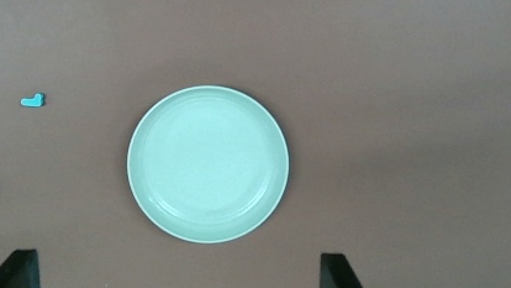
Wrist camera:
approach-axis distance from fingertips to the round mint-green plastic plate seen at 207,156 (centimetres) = 44
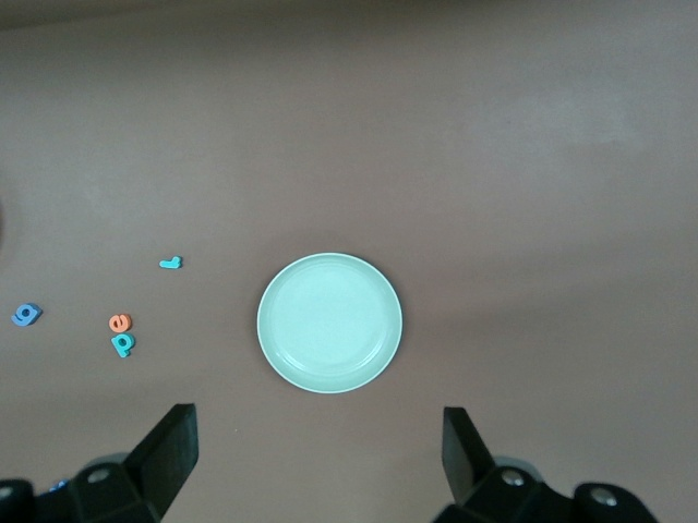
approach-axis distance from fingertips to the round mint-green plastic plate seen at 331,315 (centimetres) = 43
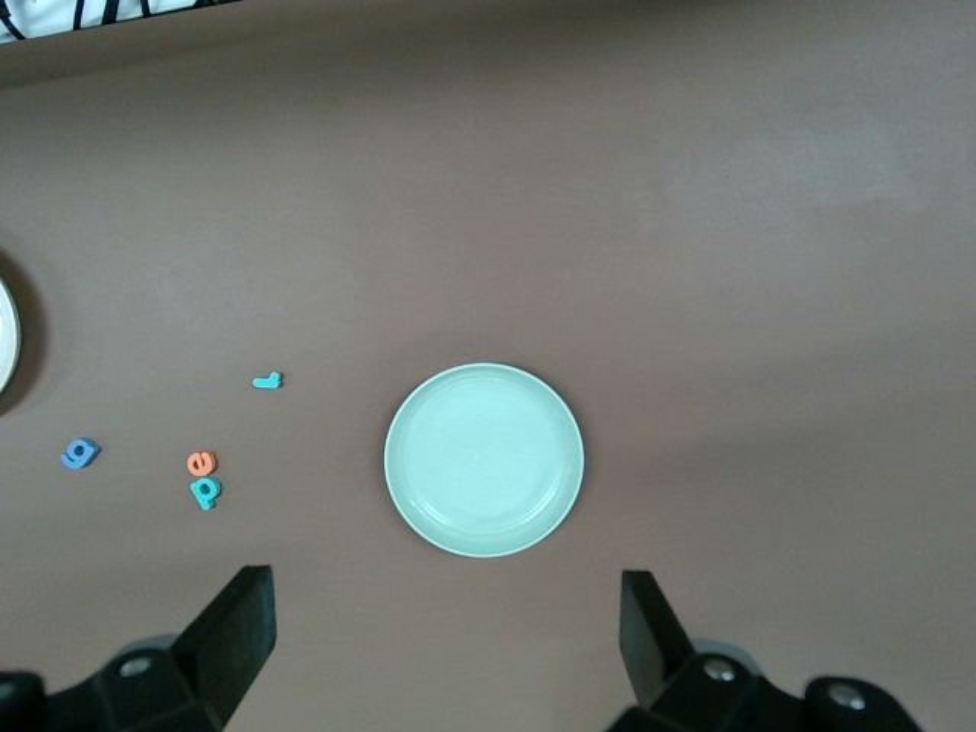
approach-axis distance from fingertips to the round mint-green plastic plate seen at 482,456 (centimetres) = 44
